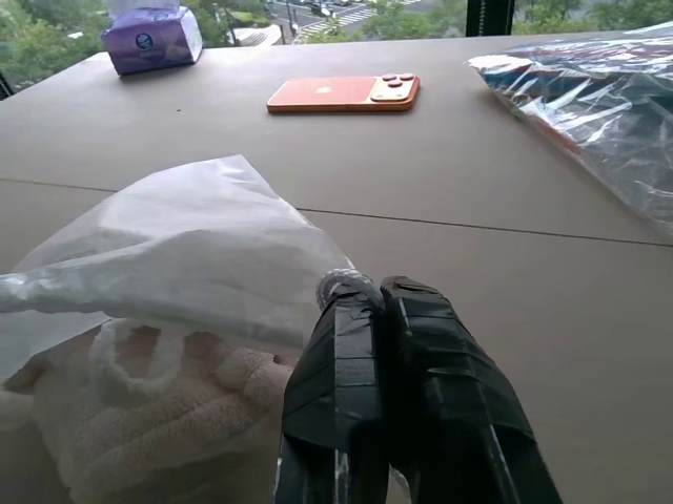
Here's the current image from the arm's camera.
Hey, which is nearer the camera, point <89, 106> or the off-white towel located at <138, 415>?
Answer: the off-white towel located at <138, 415>
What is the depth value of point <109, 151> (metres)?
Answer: ~0.456 m
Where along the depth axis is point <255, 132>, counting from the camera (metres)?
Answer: ~0.438 m
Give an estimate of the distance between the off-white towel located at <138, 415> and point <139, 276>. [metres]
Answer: ~0.054 m
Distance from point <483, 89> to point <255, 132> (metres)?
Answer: ~0.243 m
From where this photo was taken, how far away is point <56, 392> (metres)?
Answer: ~0.144 m
